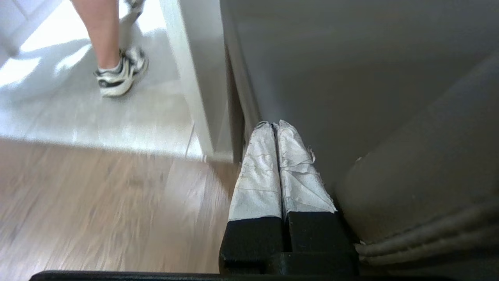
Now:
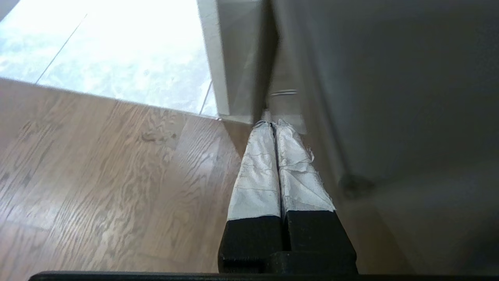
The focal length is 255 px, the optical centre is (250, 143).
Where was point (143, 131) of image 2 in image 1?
[131, 176]
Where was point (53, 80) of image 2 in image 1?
[41, 133]
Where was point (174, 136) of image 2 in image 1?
[161, 178]
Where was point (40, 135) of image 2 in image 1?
[28, 188]
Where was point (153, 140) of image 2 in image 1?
[141, 184]
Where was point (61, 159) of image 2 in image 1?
[48, 210]
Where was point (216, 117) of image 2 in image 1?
[201, 155]
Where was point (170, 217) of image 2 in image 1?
[160, 260]
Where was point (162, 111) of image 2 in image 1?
[148, 154]
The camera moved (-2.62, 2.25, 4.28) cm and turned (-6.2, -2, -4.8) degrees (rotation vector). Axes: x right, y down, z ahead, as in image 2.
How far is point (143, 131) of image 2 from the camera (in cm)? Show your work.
Same point in image 1: (131, 176)
Lens distortion: small
Without the rotation = (131, 176) rotated by (6.2, 2, 4.8) degrees = (141, 138)
Disparity in y = 138 - 131 = 7 px, too small to triangulate
Depth: about 83.0 cm
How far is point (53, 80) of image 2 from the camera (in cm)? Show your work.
Same point in image 1: (41, 133)
Lens distortion: small
Without the rotation = (41, 133) rotated by (6.2, 2, 4.8) degrees = (55, 89)
Disparity in y = 89 - 80 = 9 px, too small to triangulate
Depth: about 90.8 cm
